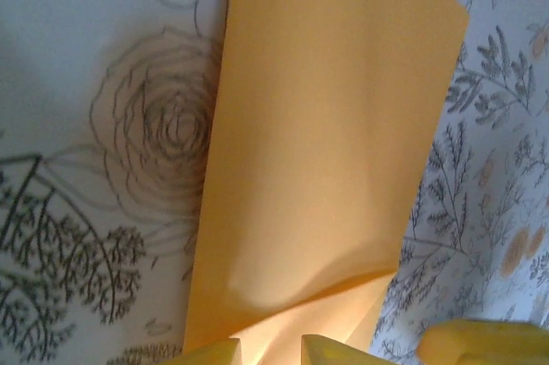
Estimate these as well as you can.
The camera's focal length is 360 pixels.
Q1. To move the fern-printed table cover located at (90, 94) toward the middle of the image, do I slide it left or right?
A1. right

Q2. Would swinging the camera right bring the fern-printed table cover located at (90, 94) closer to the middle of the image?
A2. no

